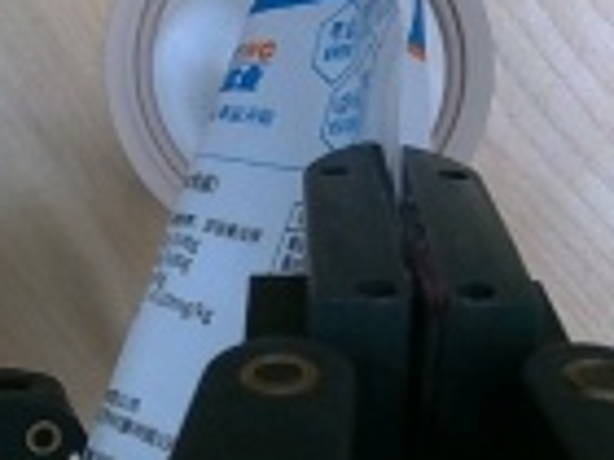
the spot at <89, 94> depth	11 inches
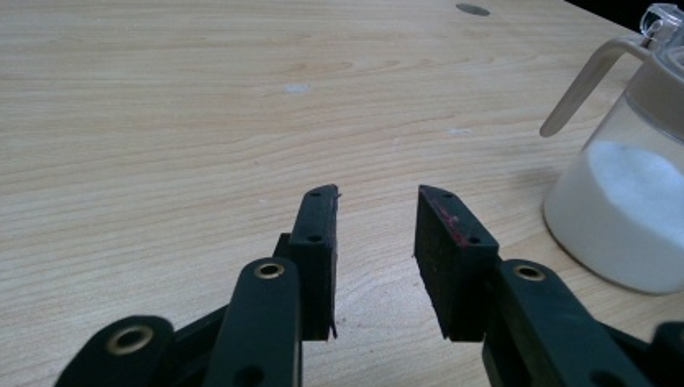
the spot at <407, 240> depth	7 inches
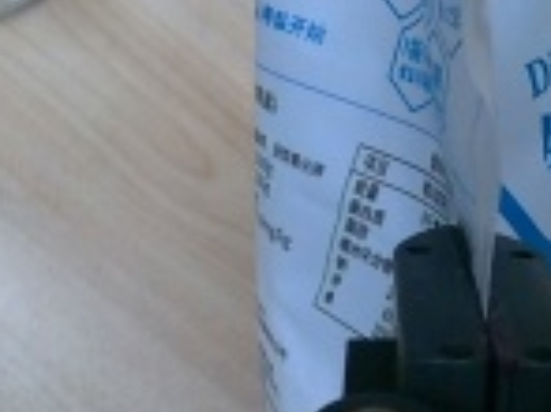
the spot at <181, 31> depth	9 inches
